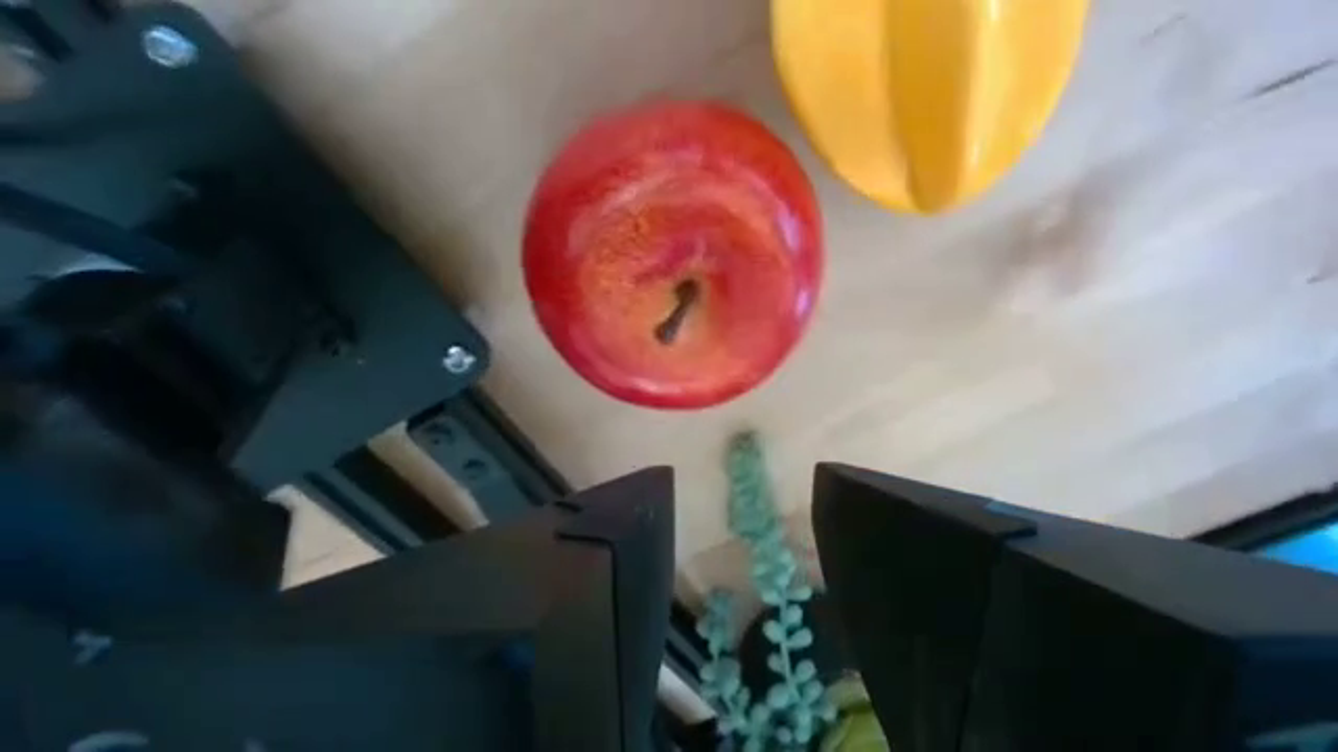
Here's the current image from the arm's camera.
Would a ruler show the red round fruit as wider than 5 in? (yes/no)
no

Work out how far the red round fruit at (670, 251) is from the yellow ribbed pepper at (931, 86). [inches]
2.9

